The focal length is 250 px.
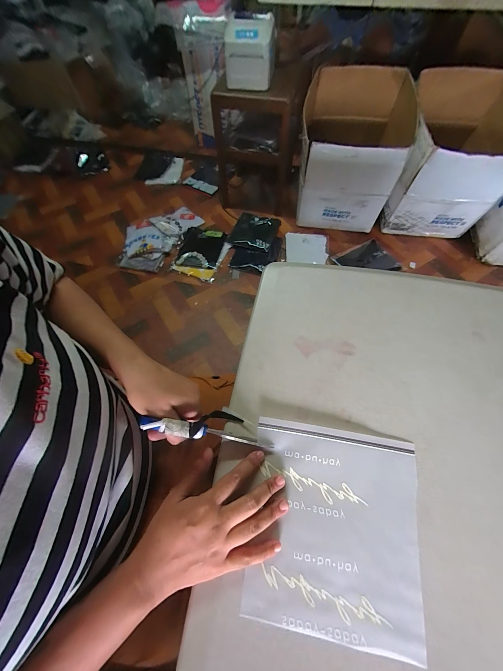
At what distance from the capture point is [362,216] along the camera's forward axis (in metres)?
1.246

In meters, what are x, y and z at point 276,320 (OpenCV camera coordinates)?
(0.040, -0.025, 0.407)

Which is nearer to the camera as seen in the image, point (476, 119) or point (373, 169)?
point (373, 169)

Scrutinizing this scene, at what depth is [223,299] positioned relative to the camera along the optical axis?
120.1 cm

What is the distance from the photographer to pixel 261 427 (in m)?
0.330

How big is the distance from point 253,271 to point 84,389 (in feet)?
3.459

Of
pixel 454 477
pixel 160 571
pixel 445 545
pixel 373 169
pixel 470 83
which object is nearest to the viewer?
pixel 160 571

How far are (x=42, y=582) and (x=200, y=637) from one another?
0.172m

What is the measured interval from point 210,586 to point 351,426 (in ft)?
0.785

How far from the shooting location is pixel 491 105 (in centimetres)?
118.8

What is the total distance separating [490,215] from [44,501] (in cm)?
173.7

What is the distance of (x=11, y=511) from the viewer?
0.175m

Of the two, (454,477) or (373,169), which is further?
(373,169)

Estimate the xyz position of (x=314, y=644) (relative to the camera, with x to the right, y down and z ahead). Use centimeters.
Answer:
(6.2, 30.4, 24.7)

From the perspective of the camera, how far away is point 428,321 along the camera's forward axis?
38.7 centimetres

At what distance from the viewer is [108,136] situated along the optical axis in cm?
165.7

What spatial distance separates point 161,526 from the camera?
0.267 metres

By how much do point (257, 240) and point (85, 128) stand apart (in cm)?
136.6

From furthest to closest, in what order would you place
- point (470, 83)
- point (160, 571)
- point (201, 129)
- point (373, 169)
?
point (201, 129)
point (470, 83)
point (373, 169)
point (160, 571)

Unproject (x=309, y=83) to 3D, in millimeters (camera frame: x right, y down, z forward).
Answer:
(288, -1247, 1242)

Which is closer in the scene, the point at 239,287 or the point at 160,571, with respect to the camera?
the point at 160,571

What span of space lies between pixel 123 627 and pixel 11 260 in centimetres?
34.8

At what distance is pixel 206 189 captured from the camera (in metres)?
1.506
